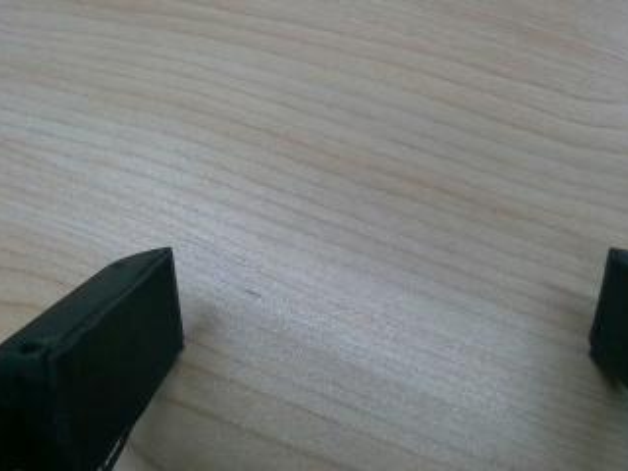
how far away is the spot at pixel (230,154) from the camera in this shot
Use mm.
122 mm.
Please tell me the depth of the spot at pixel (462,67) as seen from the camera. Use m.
0.131 m.
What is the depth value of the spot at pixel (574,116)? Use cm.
11.9 cm.
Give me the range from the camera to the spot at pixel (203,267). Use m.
0.107 m.
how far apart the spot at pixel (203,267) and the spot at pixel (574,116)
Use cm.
11.3 cm.
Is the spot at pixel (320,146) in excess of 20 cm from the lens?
Nope.
